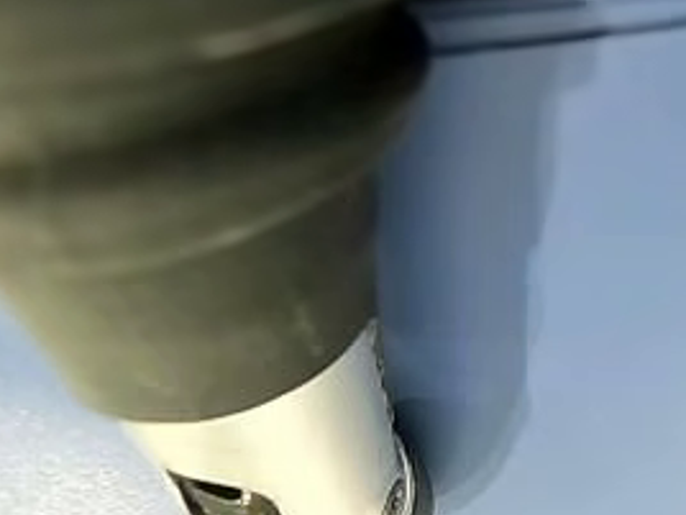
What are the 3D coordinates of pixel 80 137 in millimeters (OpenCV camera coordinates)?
(-27, -12, 89)

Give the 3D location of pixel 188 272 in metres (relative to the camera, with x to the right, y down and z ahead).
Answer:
(-0.018, 0.002, 0.098)

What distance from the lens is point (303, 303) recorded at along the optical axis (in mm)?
105

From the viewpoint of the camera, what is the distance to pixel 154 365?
108 mm

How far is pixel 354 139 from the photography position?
0.096m

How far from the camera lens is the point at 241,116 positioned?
91 mm

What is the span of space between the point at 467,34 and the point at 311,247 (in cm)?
3.8

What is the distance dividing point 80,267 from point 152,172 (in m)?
0.016

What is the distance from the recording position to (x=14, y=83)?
3.33 inches

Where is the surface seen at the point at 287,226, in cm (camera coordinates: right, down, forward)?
(-0.6, -0.4, 9.7)

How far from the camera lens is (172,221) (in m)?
0.093

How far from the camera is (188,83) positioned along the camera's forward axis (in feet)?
0.278

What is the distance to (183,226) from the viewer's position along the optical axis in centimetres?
9.4

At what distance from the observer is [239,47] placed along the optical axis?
0.083m
